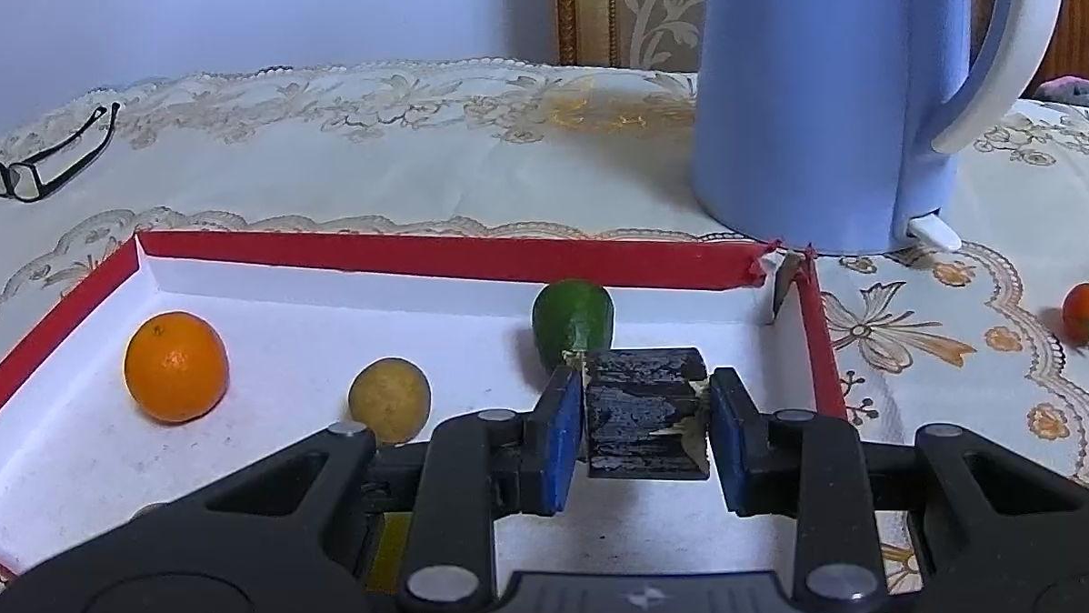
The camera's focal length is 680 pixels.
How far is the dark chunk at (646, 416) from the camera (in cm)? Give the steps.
Physical size ≈ 2.6 cm
Edges: (644, 349), (648, 478)
Size in pixels = √((648 − 644)² + (478 − 349)²) = 129 px
Depth = focal length × physical size / size in pixels = 680 × 2.6 / 129 = 13.7 cm
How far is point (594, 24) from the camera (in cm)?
82.9
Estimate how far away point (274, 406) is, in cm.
22.7
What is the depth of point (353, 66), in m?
0.636
